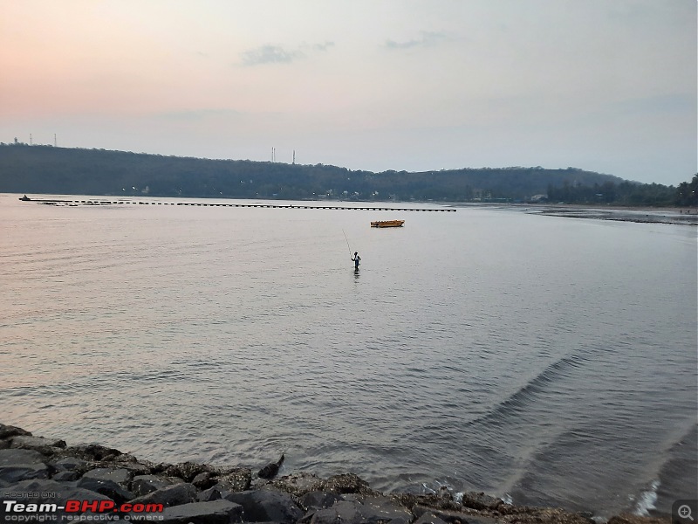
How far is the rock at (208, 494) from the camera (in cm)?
760.9
